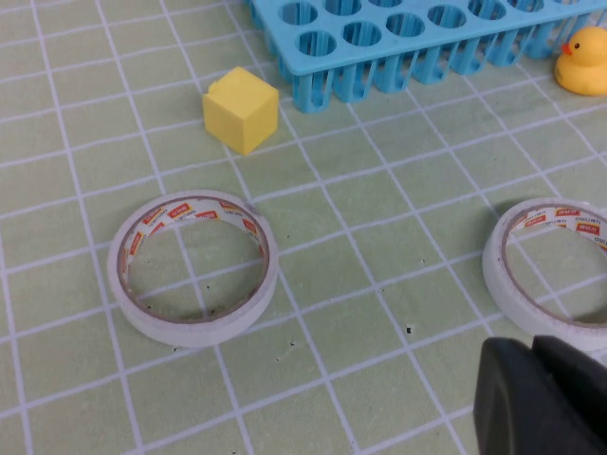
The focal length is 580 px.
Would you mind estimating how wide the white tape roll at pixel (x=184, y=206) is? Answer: It's about 97 millimetres across.
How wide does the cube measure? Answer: Close to 56 millimetres.
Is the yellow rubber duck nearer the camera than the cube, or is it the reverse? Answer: The cube is in front.
